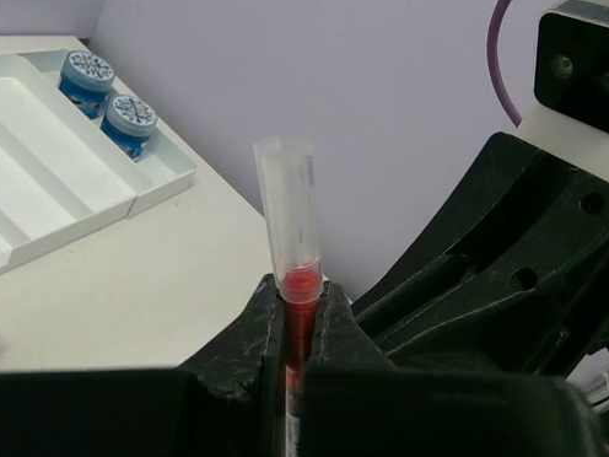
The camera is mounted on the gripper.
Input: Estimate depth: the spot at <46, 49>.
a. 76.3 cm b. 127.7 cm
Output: a
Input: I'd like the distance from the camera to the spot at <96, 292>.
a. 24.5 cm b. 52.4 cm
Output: b
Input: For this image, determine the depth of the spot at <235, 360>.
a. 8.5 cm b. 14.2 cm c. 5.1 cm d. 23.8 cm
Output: a
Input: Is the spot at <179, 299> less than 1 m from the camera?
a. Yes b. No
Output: a
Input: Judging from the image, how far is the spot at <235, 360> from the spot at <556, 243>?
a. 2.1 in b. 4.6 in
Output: b
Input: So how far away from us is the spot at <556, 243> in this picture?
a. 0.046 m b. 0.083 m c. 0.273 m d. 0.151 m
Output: d
